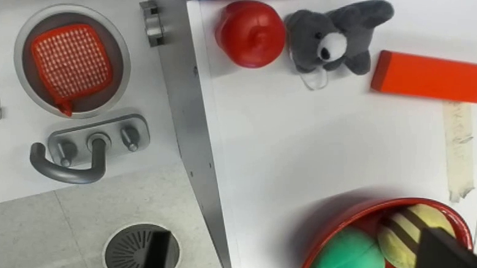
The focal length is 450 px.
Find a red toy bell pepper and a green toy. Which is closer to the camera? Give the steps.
Red toy bell pepper: at (251, 33), depth ≈ 27.0 cm
Green toy: at (348, 260), depth ≈ 36.2 cm
Compare the depths: 27.0 < 36.2
Closer to the camera: red toy bell pepper
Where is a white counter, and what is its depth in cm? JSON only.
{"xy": [15, 156], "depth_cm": 69.4}
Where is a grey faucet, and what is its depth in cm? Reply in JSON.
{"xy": [78, 175], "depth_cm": 57.0}
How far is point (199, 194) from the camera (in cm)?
53.6
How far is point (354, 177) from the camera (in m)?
0.391
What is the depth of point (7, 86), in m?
0.647
